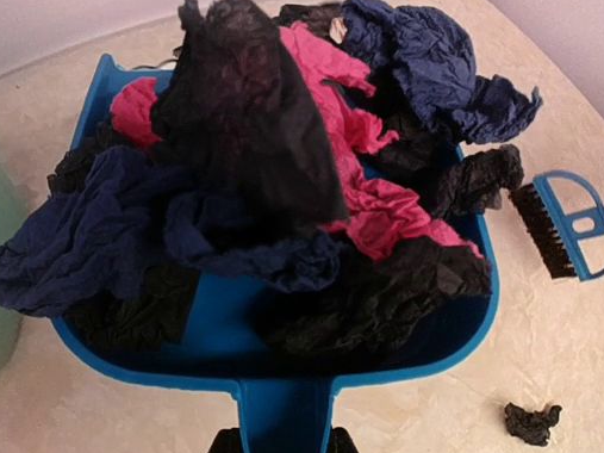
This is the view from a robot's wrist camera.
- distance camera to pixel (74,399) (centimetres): 26.2
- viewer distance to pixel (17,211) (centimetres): 28.5
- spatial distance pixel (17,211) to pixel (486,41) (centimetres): 64.8
